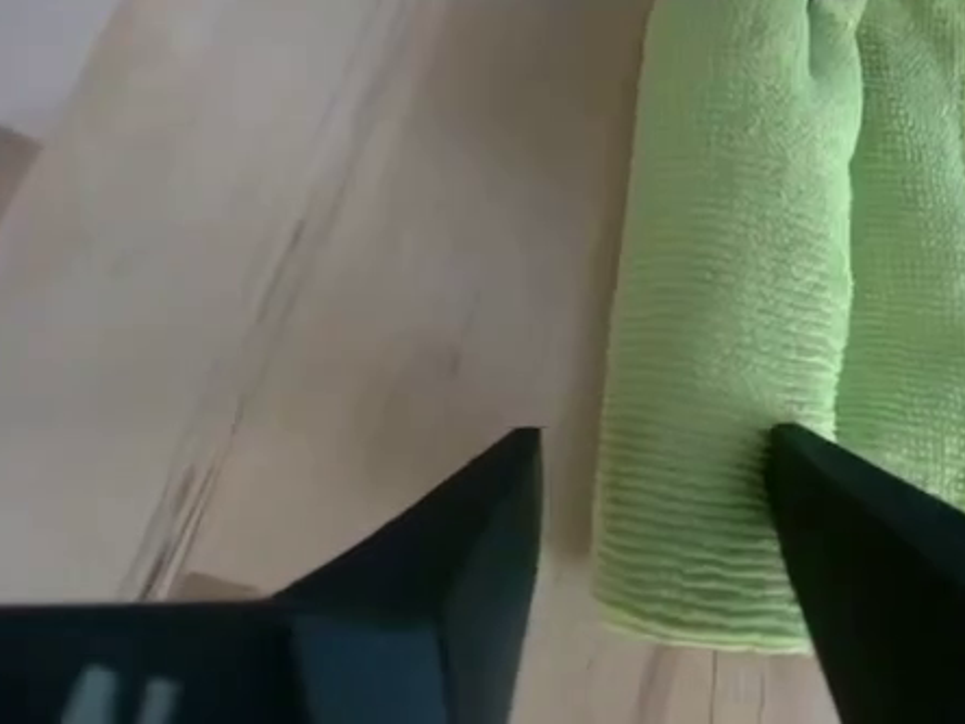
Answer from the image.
What left/right and up/down correction puts the green towel near (x=809, y=292) dead ahead of the jaws?
(A) 27 millimetres to the left, 21 millimetres up
(B) 27 millimetres to the right, 21 millimetres up
(C) 27 millimetres to the left, 21 millimetres down
(D) 27 millimetres to the right, 21 millimetres down
B
Along the line the hand is pointing, how far ahead of the fingertips does the green towel near (x=809, y=292) lie?
(A) 49 millimetres
(B) 81 millimetres
(C) 29 millimetres
(D) 18 millimetres
D
